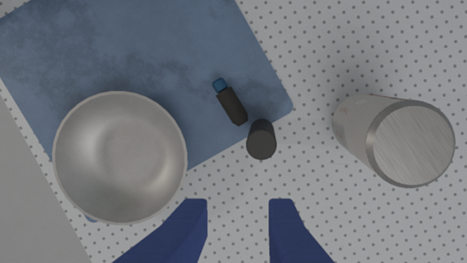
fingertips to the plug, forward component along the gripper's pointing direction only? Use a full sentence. Projected onto the approach axis, the distance from the fingertips to the plug comes to 206mm.
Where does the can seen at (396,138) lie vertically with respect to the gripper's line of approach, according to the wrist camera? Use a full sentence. The TCP, moving up or down in the tool frame to center on the can seen at (396,138), needs to go 14mm up.
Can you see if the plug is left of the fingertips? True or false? true
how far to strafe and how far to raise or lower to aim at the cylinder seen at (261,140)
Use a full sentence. To line the gripper up with the cylinder seen at (261,140), it should move 8mm right and 5mm up.
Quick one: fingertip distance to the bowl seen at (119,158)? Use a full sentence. The gap from the gripper tips to the bowl is around 271mm.
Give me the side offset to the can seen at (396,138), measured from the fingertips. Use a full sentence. Centering the tool tip on the can seen at (396,138) calls for a sideways translation of 107mm right.
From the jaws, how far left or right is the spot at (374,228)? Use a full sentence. The horizontal offset in the image from the tool tip to the spot at (374,228) is 137mm right.
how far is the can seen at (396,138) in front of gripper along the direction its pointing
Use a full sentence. Depth-wise, along the approach, the can seen at (396,138) lies in front of the fingers by 105mm.
